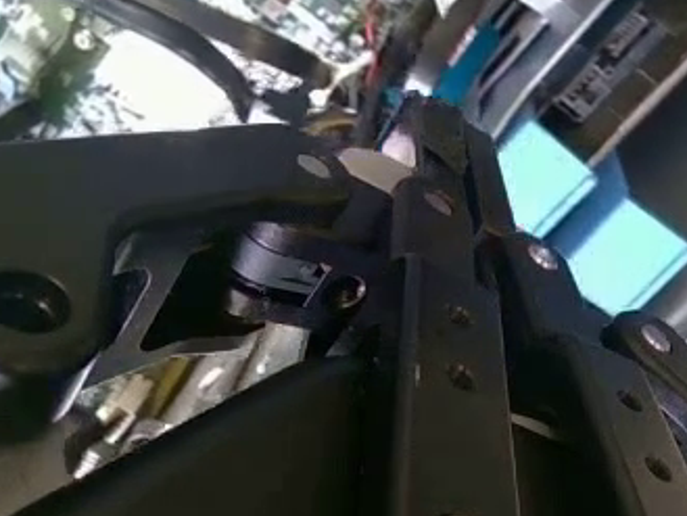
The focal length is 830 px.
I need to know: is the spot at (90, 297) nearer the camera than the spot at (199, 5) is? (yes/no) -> yes
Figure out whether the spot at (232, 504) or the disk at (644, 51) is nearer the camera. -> the spot at (232, 504)
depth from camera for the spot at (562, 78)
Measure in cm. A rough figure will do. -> roughly 18 cm
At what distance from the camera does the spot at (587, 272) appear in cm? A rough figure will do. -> roughly 19 cm
